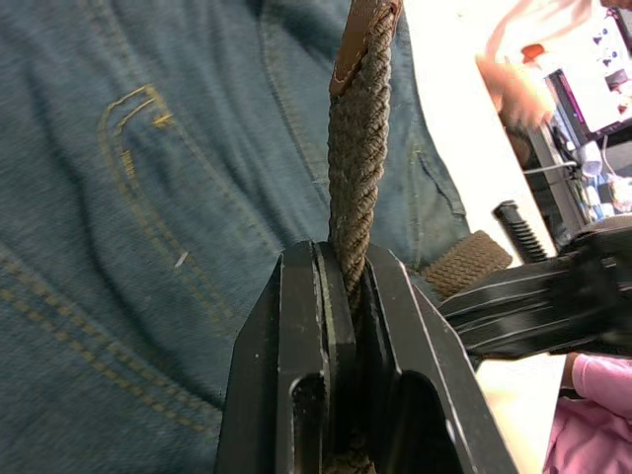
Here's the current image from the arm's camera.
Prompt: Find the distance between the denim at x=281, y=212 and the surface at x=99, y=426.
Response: About 10 cm

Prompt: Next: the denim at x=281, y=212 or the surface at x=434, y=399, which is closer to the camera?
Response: The surface at x=434, y=399

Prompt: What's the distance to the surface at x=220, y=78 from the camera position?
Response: About 17 cm

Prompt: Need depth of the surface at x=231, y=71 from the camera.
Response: About 18 cm

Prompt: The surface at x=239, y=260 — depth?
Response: About 15 cm

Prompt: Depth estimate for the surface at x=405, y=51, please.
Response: About 39 cm

